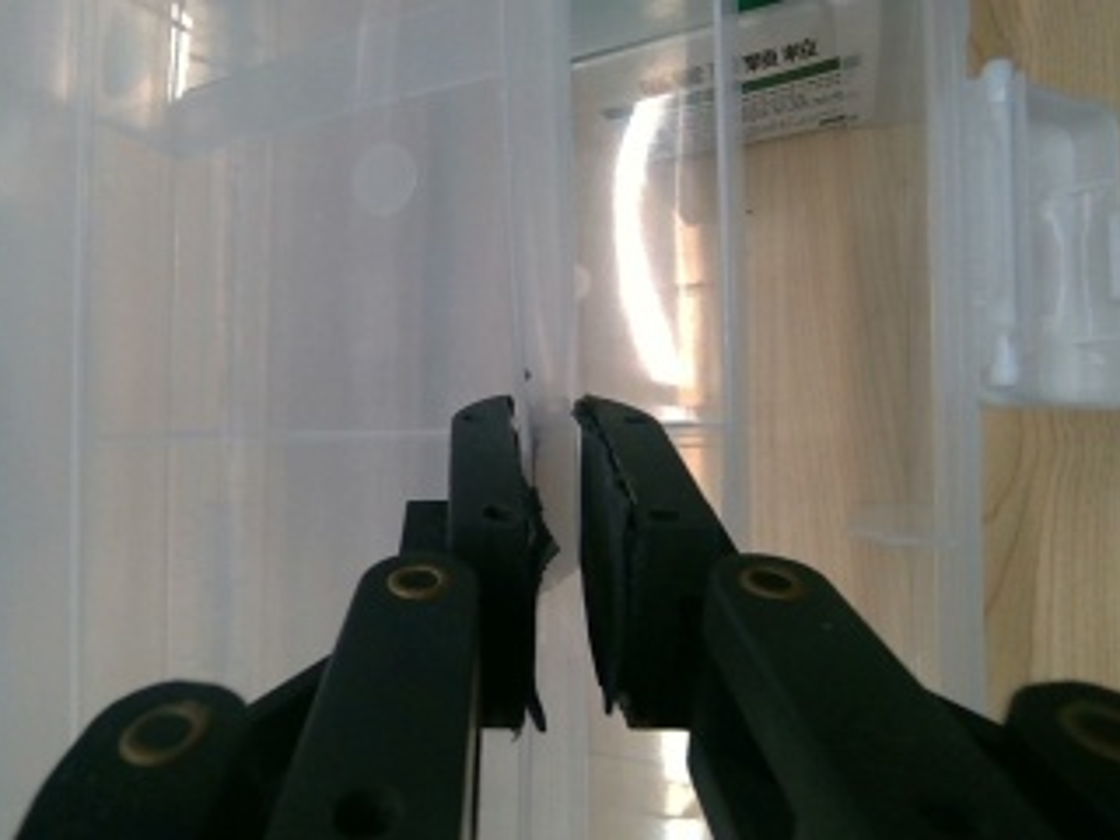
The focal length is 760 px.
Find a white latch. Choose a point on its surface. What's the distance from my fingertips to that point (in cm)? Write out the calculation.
Where the fingertips would meet: at (534, 468), depth ~ 11.4 cm
White latch: at (1048, 134), depth ~ 16.9 cm
Ahead = object depth - fingertip depth = 16.9 - 11.4 = 5.5 cm
Right of the fingertips ~ 12.0 cm
Down from the fingertips ~ -7.1 cm
Straight-line distance = sqrt(ahead**2 + right**2 + down**2) = sqrt(5.5**2 + 12.0**2 + (-7.1)**2) = 15.0 cm
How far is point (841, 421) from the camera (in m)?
0.239
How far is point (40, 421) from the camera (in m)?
0.232
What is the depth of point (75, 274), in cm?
23.4
